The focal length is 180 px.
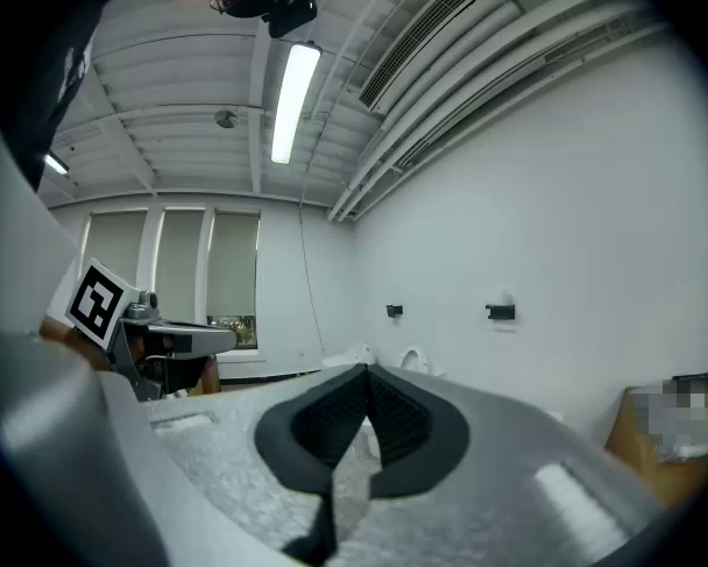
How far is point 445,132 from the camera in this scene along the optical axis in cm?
121.1

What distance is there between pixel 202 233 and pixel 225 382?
2.234m

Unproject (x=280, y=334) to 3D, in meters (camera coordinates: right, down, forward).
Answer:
(-1.091, 0.756, 2.451)

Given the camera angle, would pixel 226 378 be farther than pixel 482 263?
Yes

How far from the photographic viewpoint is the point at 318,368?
2.584 meters

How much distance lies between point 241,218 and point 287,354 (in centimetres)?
224.8

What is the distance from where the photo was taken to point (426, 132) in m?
1.137

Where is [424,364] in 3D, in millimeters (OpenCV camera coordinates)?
(512, 602, 1172)

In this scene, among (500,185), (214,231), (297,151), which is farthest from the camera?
(214,231)

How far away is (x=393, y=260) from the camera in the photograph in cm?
209.3

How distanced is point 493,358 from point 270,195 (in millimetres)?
3244

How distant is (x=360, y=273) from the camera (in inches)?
113.23

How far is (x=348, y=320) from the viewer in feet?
9.312

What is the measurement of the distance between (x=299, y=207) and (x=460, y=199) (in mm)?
2407

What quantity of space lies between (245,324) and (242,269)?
80.7 cm

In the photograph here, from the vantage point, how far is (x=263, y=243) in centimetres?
252.0

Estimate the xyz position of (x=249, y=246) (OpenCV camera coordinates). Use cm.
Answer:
(-160.9, -56.6, 247.0)

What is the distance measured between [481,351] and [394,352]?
1.097 meters

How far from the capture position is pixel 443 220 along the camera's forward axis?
141.3cm

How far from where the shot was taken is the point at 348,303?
288.4cm

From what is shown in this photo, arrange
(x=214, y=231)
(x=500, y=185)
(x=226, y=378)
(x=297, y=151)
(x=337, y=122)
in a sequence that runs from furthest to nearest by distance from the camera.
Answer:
(x=214, y=231) → (x=226, y=378) → (x=297, y=151) → (x=337, y=122) → (x=500, y=185)

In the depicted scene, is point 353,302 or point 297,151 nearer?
point 297,151

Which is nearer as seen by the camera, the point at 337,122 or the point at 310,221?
the point at 337,122
